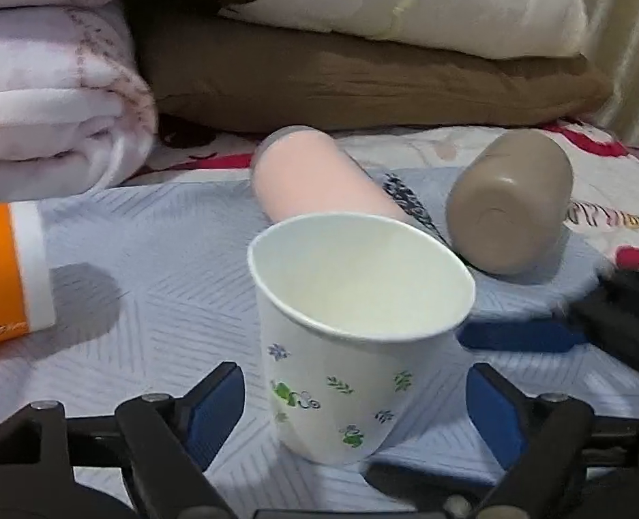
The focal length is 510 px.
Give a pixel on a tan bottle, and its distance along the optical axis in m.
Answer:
(507, 201), 0.285 m

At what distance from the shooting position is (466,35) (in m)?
0.51

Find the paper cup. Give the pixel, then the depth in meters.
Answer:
[350,337], 0.138 meters

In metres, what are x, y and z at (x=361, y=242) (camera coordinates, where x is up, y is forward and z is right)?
(0.006, 0.187, 0.016)

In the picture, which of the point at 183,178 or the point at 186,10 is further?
the point at 186,10

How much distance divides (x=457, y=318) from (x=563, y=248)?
0.857 ft

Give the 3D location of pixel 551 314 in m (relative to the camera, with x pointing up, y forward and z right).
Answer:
(-0.021, 0.178, 0.088)

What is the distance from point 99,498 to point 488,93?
603 mm

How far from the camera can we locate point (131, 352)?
0.22 m

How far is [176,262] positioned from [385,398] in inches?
6.39

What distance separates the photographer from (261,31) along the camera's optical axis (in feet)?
1.43

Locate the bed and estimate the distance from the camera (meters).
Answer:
(153,256), 0.281 meters

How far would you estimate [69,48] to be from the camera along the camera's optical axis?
276 millimetres

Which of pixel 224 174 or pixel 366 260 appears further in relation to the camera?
pixel 224 174

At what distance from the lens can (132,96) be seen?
316mm

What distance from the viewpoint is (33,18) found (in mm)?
270

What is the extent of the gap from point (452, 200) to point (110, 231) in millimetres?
211

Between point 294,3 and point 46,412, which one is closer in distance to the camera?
point 46,412

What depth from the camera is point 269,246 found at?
168 millimetres

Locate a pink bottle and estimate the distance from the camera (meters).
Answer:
(323, 174), 0.272 meters

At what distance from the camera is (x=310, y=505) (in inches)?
6.88
